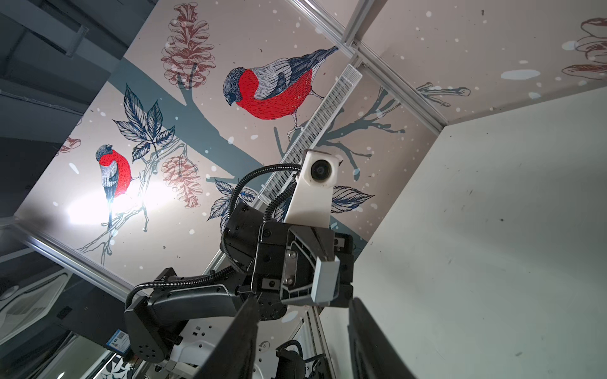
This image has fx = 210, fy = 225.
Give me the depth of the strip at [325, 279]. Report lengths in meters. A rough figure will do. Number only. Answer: 0.13
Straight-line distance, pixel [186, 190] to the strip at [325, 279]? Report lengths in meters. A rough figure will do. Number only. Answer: 0.68
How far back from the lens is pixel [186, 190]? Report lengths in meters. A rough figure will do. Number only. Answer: 0.69
